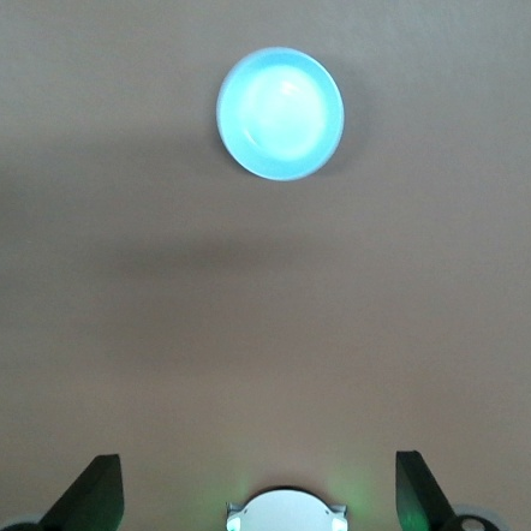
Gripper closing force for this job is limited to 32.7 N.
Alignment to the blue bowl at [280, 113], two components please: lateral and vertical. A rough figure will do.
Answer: 0 cm right and 20 cm up, then it's aligned.
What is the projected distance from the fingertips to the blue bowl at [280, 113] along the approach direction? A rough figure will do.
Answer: Around 34 cm to go.
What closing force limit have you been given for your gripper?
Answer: My gripper's closing force is limited to 32.7 N.
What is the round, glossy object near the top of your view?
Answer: A light blue bowl
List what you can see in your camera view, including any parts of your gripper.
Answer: Bowl, plain surface, two dark gripper fingers, white gripper part
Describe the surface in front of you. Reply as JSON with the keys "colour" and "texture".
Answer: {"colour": "greyish brown", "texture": "smooth and plain"}
